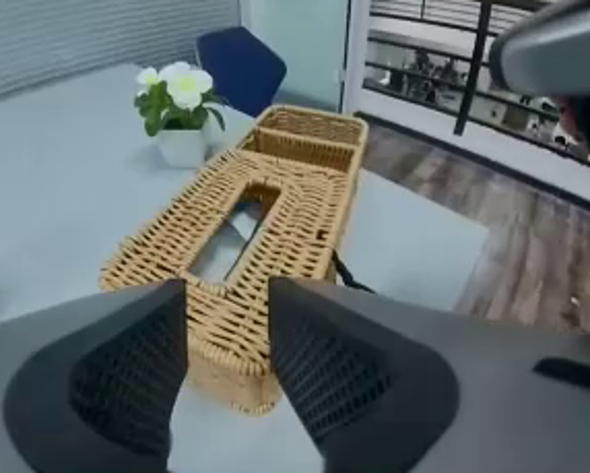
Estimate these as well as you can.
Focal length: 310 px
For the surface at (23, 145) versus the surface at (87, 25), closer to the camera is the surface at (23, 145).
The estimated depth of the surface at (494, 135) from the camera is 176.4 cm.
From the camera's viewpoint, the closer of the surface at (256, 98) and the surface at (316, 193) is the surface at (316, 193).
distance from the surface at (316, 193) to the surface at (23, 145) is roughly 54.5 cm
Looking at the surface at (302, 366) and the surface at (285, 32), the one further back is the surface at (285, 32).
